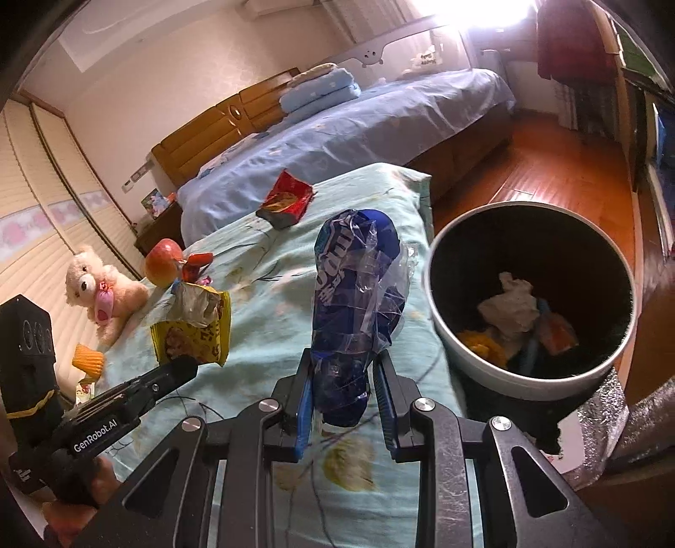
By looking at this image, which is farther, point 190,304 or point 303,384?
point 190,304

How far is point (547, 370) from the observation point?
204 millimetres

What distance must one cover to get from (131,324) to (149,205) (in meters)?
1.961

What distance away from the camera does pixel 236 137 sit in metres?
2.035

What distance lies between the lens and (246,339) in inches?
8.67

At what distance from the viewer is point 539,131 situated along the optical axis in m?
1.186

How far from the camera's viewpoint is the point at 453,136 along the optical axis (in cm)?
85.2

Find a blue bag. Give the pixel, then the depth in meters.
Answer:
(359, 304), 0.105 meters

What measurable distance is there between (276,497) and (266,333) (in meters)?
0.135

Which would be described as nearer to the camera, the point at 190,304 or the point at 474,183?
the point at 190,304

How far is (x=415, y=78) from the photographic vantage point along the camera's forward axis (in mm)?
1279

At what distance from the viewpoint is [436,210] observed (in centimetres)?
101.5

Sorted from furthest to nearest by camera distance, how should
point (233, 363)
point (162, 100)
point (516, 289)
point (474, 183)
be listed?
point (162, 100) → point (474, 183) → point (516, 289) → point (233, 363)

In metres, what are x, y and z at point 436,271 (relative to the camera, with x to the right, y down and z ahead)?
(0.082, -0.016, 0.217)

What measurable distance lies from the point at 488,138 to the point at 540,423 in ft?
4.553

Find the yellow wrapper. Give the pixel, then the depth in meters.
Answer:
(192, 333), 0.148 meters

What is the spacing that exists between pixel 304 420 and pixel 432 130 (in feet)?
3.210

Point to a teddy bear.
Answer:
(99,287)

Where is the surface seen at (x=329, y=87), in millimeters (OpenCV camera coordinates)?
(-80, -1305, 1305)

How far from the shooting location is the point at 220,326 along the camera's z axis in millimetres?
162
